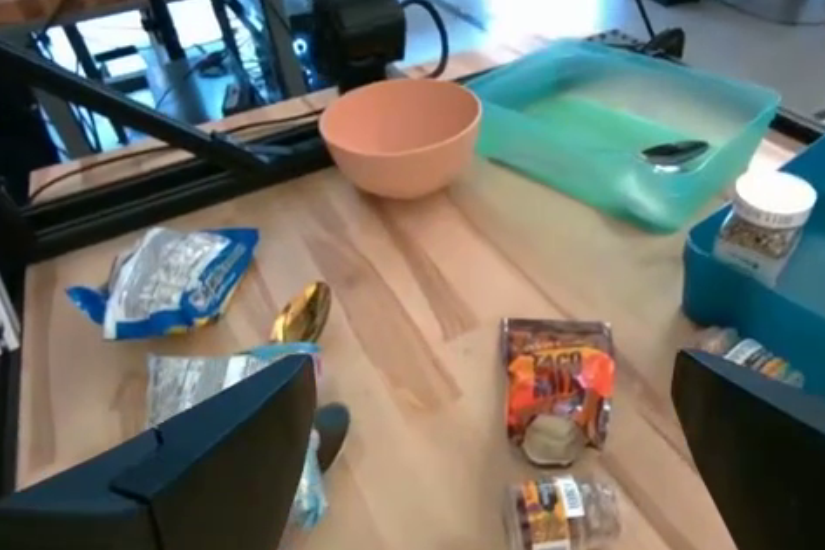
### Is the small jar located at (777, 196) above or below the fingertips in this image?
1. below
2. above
2

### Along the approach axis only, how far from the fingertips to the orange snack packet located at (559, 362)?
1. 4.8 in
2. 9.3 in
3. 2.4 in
2

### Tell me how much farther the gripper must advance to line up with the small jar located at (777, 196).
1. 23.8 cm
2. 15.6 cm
1

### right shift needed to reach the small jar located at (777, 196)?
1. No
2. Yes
2

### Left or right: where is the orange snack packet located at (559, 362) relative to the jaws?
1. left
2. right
2

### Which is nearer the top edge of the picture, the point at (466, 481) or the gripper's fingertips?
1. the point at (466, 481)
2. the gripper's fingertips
2

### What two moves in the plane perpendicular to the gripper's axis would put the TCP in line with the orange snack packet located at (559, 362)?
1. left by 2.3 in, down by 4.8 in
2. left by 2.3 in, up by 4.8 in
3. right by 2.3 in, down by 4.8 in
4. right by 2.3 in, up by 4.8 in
3

